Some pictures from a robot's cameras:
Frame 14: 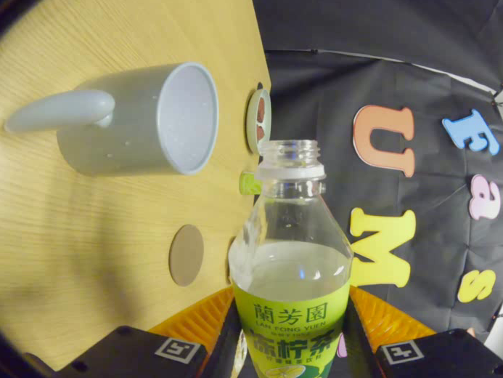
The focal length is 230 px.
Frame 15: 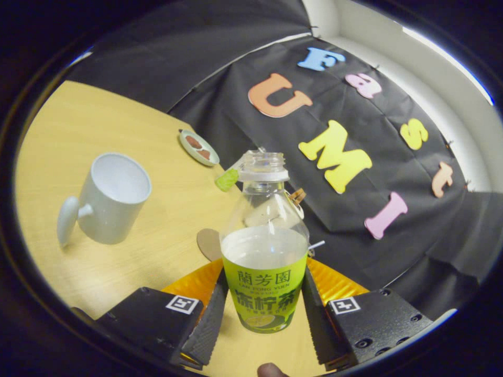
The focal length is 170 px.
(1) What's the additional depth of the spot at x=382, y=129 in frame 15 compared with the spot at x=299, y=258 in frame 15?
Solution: 22.1 inches
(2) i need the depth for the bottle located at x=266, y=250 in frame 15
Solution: 3.6 inches
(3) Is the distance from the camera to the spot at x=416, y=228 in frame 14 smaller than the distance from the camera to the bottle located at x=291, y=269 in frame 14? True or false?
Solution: False
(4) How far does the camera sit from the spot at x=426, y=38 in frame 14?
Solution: 23.1 inches
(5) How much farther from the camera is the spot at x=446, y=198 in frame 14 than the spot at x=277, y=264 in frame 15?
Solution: 25.5 inches
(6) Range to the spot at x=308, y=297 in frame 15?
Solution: 3.3 inches
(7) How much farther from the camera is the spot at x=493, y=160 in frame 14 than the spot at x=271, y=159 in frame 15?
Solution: 23.4 inches
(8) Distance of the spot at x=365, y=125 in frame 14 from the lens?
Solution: 31.8 inches
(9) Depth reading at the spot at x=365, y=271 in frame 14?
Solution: 29.5 inches
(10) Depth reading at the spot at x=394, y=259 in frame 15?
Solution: 24.1 inches
